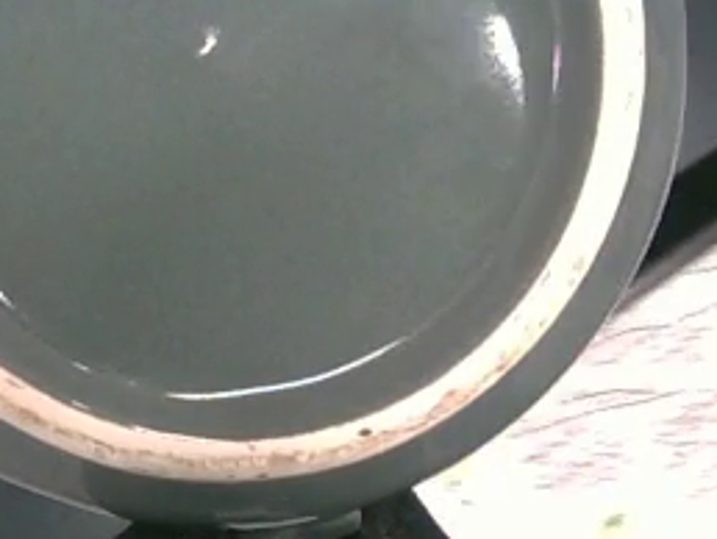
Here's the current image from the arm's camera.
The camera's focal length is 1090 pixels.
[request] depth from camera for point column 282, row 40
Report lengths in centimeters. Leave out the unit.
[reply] 9.3
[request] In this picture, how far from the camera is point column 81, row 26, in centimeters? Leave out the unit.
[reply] 9.0
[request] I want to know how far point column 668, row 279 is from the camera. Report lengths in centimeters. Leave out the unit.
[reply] 28.2
